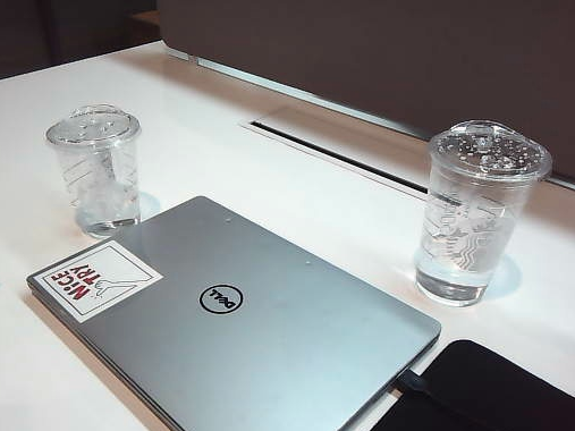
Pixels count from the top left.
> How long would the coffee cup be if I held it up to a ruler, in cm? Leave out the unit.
13.3
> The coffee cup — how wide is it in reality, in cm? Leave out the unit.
8.0
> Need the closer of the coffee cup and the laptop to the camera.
laptop
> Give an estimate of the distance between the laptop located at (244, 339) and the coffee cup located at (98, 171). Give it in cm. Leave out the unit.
23.8
